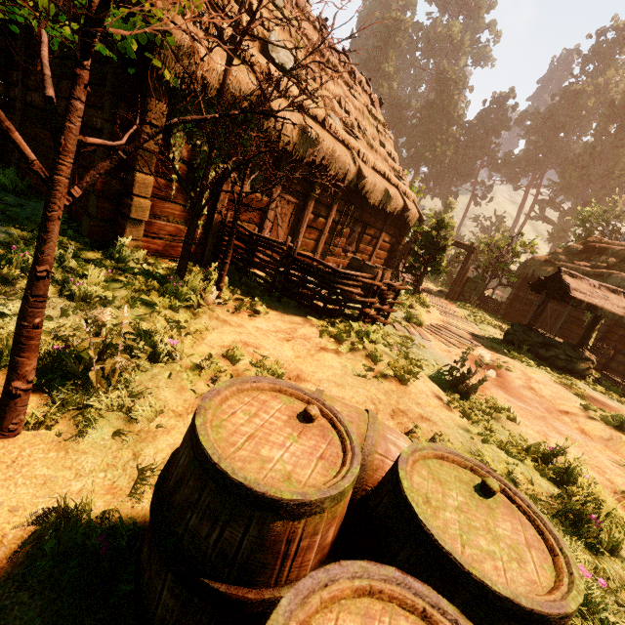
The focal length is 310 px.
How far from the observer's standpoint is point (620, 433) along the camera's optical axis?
5.66m

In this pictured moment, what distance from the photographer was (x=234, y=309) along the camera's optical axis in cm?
501

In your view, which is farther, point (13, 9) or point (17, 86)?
point (17, 86)

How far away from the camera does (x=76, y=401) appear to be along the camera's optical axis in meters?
2.17

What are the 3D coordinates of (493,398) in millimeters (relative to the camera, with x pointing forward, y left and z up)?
(5488, -3181, -1518)

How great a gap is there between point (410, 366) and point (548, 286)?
27.9 ft

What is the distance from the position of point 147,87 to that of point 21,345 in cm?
467

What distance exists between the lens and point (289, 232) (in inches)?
349

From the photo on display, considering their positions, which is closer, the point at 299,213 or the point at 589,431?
the point at 589,431

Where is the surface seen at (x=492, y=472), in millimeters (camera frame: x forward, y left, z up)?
(1377, -794, -704)

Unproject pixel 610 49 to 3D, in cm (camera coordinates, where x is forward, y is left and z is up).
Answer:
(5475, -5227, 4611)

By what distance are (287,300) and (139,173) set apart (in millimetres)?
3239

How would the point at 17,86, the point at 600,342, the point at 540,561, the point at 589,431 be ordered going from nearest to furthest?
the point at 540,561 → the point at 589,431 → the point at 17,86 → the point at 600,342

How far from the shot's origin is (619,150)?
152 ft

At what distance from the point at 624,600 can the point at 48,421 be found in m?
4.13

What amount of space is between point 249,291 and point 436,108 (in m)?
61.2

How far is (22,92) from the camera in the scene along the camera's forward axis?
7883mm

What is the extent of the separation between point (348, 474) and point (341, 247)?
34.4ft

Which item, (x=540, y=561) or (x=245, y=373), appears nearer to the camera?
(x=540, y=561)

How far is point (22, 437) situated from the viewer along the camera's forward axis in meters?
1.89

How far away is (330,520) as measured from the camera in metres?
1.00

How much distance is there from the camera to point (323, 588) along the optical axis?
28.0 inches

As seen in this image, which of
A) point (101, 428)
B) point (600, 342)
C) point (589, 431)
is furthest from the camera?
point (600, 342)
